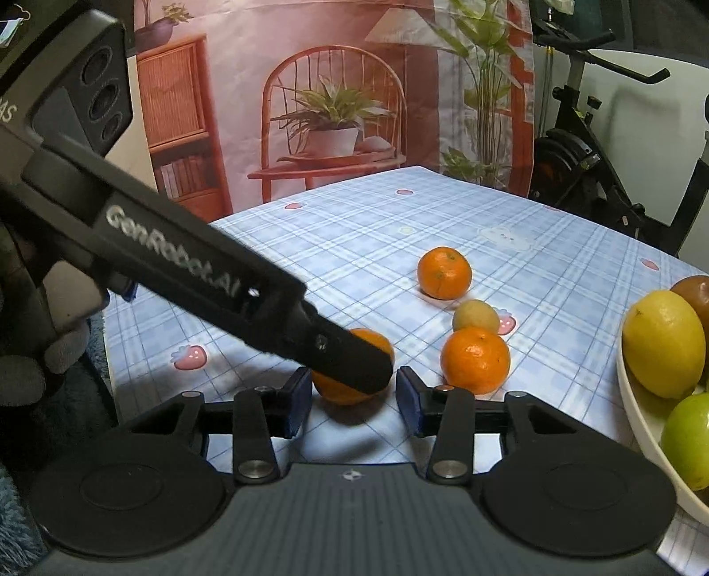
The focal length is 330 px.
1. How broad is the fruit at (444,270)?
I'd put it at 3.8 cm.
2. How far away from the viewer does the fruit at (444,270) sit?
The camera is 21.4 cm from the fruit at (444,270).
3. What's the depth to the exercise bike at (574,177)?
Roughly 88.3 cm.
